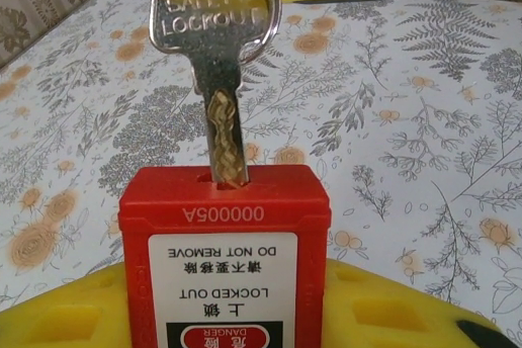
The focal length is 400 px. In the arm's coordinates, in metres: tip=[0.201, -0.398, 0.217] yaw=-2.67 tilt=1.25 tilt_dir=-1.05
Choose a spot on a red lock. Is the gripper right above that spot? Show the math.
Red lock: pixel (226, 265)
Where the gripper would land: (224, 281)
Offset right in the image ≈ 0.004 m
Offset up in the image ≈ -0.007 m, ignoring height (the point only appears above the landing spot because of the viewpoint)
Image right, in the arm's axes = (cos(yaw), sin(yaw)) = (cos(-2.67), sin(-2.67)) = (-0.891, -0.454)
Image up, in the arm's axes = (-sin(yaw), cos(yaw)) = (0.454, -0.891)
Move = offset right × image right + offset up × image up = 0.004 × (-0.891, -0.454) + (-0.007) × (0.454, -0.891) = (-0.007, 0.004) m
New position = tip + move = (0.201, -0.398) + (-0.007, 0.004) = (0.194, -0.394) m
Length of the move = √((-0.007)² + 0.004²) = 0.008 m
Lined up (within 0.02 m)? 0.008 < 0.02, so yes
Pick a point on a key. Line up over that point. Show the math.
Key: pixel (219, 27)
Where the gripper would land: (224, 281)
Offset right in the image ≈ 0.010 m
Offset up in the image ≈ 0.025 m
Image right, in the arm's axes = (cos(yaw), sin(yaw)) = (cos(-2.67), sin(-2.67)) = (-0.891, -0.454)
Image up, in the arm's axes = (-sin(yaw), cos(yaw)) = (0.454, -0.891)
Move = offset right × image right + offset up × image up = 0.010 × (-0.891, -0.454) + 0.025 × (0.454, -0.891) = (0.002, -0.027) m
New position = tip + move = (0.201, -0.398) + (0.002, -0.027) = (0.203, -0.425) m
Length of the move = √(0.002² + (-0.027)²) = 0.027 m
Lined up already (within 0.02 m)? 0.027 ≥ 0.02, so no
